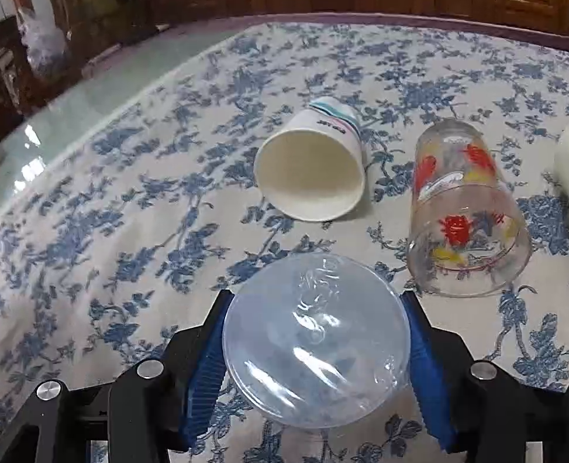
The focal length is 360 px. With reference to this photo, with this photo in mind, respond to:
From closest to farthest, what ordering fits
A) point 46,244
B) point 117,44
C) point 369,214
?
point 369,214, point 46,244, point 117,44

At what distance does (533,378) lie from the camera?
13.9 cm

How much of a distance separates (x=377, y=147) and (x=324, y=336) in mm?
235

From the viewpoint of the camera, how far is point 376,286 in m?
0.106

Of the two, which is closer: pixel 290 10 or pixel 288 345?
pixel 288 345

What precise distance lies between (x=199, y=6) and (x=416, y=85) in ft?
5.184

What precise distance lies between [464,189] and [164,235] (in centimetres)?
21.4

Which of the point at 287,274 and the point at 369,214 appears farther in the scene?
the point at 369,214

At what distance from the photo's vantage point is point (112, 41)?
4.890 ft

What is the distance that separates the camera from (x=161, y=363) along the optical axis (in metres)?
0.078

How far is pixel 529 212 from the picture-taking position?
0.214 m

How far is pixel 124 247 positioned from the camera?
0.269 meters

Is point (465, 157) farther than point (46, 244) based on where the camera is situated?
No

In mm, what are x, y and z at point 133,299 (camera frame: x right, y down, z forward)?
(-104, 48, 231)

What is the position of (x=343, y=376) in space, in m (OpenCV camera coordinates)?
(0.015, 0.039, 0.091)

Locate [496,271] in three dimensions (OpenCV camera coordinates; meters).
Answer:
(0.125, 0.025, 0.186)

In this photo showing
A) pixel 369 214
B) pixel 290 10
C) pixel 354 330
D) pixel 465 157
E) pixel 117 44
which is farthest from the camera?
pixel 117 44

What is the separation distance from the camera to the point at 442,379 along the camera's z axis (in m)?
0.070

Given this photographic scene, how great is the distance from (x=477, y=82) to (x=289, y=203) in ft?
0.977

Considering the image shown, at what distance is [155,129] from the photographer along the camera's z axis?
40.9 centimetres

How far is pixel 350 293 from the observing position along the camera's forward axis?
10.6cm

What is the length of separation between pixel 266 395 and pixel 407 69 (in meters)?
0.431

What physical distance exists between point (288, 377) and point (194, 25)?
174.6 centimetres
